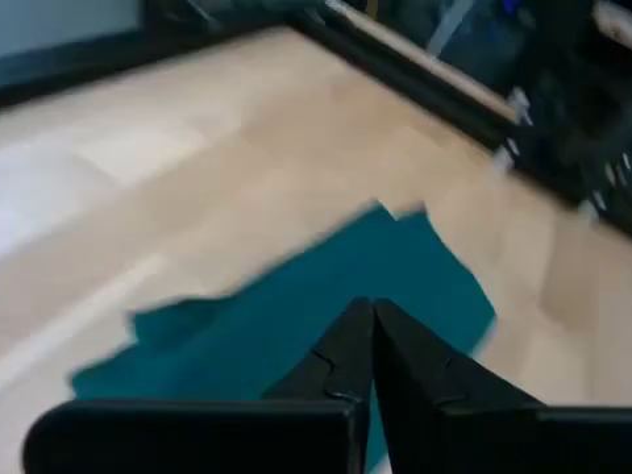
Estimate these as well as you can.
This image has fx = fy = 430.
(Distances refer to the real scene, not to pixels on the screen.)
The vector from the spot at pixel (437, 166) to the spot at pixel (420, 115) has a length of 0.096 m.
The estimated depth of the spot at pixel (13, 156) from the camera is 0.267 m.
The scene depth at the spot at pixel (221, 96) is 0.386 m.
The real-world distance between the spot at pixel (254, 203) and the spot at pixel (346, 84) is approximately 0.244 m.
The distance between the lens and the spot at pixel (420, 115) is 0.497 m.
